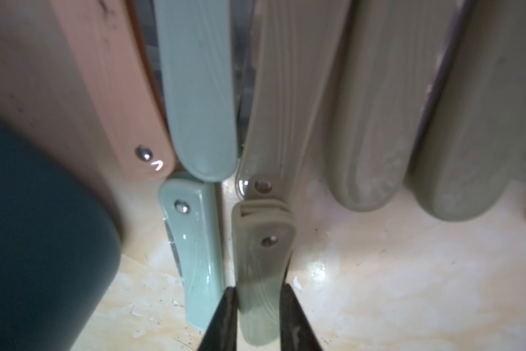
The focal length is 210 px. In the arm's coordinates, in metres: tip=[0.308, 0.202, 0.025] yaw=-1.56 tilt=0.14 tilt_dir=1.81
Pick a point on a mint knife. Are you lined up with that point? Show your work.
Mint knife: pixel (198, 257)
Where the gripper would land: (260, 301)
Error right in the picture ≈ -0.030 m
Error up in the picture ≈ 0.016 m
Picture right, in the arm's axes = (cos(yaw), sin(yaw)) = (cos(-1.56), sin(-1.56)) = (0.011, -1.000)
Picture up, in the arm's axes = (-sin(yaw), cos(yaw)) = (1.000, 0.011)
Move = error right × picture right + error up × picture up = -0.030 × (0.011, -1.000) + 0.016 × (1.000, 0.011) = (0.016, 0.030) m
Goal = tip + move = (0.308, 0.202) + (0.016, 0.030) = (0.324, 0.232) m
Length of the move = √(0.016² + 0.030²) = 0.034 m
Lined up (within 0.02 m)? 0.034 ≥ 0.02, so no
